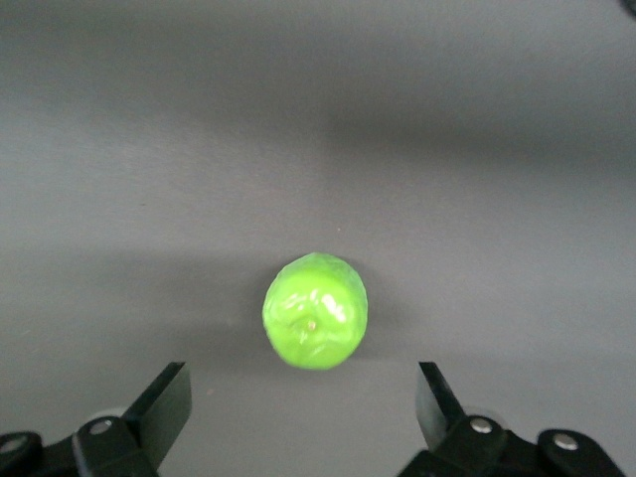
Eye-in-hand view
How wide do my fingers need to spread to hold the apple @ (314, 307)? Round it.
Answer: about 3 inches
